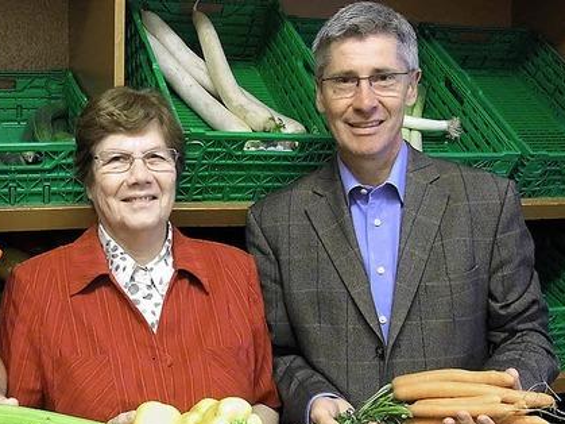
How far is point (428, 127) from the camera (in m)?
2.320
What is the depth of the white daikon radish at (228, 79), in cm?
227.7
